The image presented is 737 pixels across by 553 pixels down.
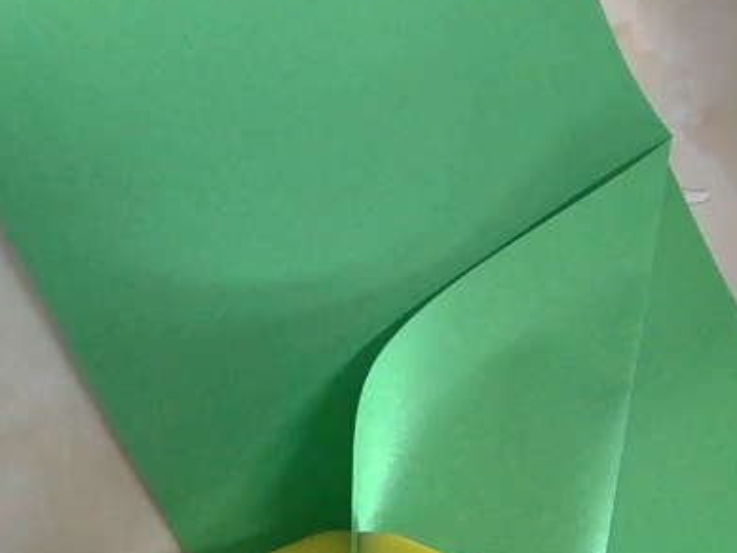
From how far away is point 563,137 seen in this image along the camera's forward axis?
0.12m

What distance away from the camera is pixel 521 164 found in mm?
113

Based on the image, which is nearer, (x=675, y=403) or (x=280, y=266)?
(x=280, y=266)

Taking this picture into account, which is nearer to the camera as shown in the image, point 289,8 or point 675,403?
point 289,8

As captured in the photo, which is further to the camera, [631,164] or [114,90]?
[631,164]

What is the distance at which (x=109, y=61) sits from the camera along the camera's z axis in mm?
86

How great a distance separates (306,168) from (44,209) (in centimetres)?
3.2

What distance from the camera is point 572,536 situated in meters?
0.11

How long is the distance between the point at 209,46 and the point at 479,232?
0.04m

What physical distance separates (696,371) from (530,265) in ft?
0.13

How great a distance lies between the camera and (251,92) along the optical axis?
0.09 metres

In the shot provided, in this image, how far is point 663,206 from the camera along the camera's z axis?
12.6cm

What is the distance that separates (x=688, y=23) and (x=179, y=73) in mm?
93

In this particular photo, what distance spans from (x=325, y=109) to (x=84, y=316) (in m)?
0.04

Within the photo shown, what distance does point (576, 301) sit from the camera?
0.11 meters

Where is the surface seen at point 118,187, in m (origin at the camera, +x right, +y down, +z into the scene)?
(-0.029, -0.010, 0.086)

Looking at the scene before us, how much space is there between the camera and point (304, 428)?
93 millimetres

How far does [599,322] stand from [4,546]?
86mm

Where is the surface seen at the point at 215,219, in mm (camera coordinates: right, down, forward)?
(-18, -7, 90)

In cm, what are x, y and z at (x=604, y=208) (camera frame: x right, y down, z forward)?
(3.7, -1.1, 11.9)

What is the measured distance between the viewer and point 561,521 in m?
0.11
